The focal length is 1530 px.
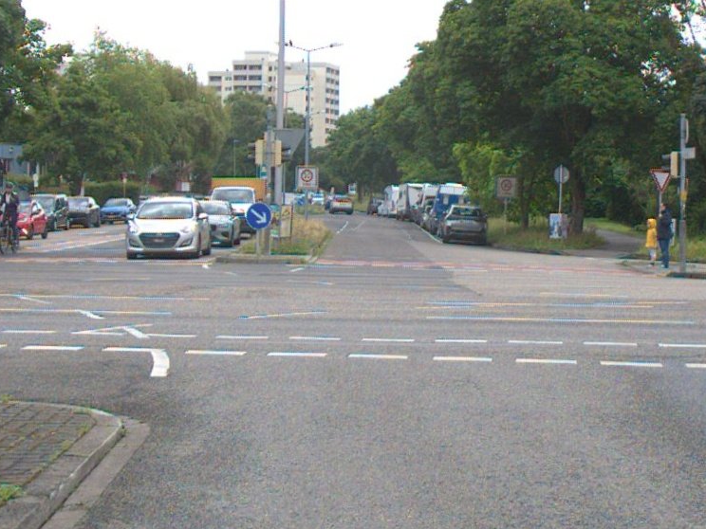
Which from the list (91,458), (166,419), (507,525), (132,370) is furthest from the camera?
(132,370)

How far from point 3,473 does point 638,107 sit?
4861cm

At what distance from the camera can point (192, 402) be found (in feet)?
33.9

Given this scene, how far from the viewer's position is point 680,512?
23.2 ft

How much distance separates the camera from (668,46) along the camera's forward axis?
55.3 metres

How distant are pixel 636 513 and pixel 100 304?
13.7 meters

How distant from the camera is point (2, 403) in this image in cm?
1003

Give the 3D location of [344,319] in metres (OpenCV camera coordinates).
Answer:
(-0.09, 0.60, 17.56)

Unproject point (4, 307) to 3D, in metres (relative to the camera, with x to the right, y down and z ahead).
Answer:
(-4.28, 0.50, 19.03)

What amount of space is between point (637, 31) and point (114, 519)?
163 feet

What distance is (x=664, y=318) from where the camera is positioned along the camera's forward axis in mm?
18040

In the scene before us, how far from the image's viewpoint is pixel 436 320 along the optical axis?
57.5ft

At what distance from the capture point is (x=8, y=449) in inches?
329

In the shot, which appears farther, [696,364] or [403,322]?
[403,322]

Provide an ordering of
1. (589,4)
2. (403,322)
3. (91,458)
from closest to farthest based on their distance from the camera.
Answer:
(91,458), (403,322), (589,4)

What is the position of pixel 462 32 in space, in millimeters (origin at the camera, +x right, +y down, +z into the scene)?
(4118, -8318, 57233)

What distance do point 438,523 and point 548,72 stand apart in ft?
162

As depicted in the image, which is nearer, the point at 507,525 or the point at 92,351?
the point at 507,525

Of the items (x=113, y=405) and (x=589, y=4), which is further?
(x=589, y=4)

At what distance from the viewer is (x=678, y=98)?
5596 cm

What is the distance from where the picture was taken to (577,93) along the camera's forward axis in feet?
191

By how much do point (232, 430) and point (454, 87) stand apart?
49.3 metres

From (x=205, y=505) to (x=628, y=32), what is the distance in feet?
168
